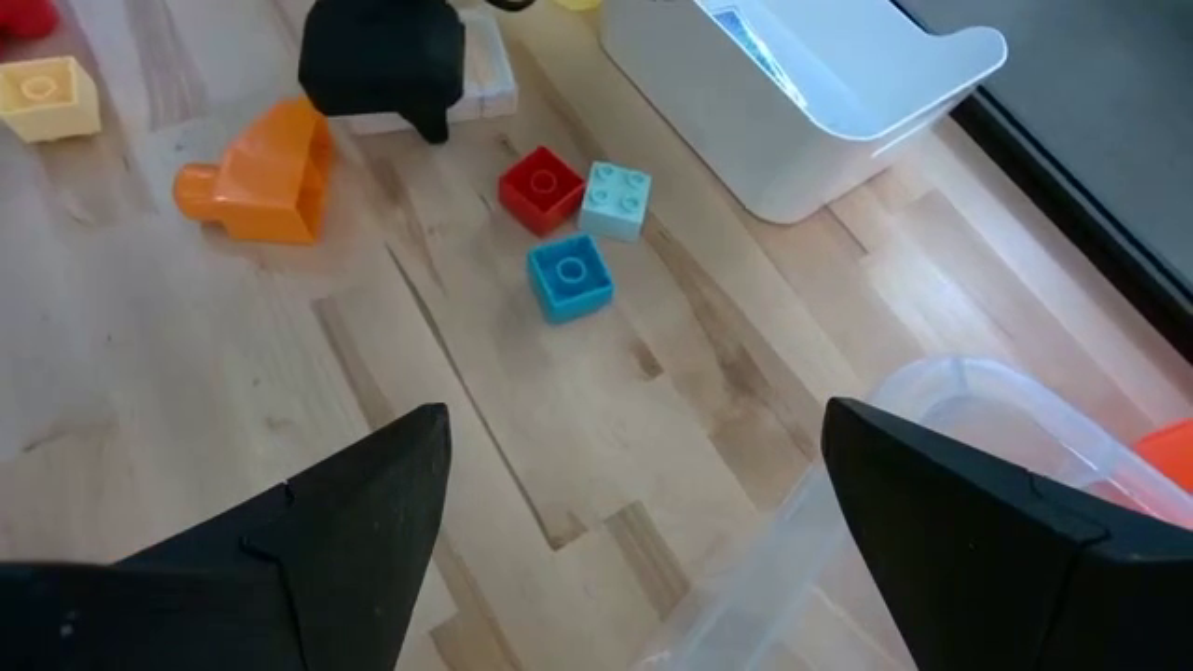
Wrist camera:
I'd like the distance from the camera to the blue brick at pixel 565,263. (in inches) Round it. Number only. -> 11
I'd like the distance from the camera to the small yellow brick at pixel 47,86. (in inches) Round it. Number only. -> 11
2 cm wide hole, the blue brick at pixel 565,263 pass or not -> no
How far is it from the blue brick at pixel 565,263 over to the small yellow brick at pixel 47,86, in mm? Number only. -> 264
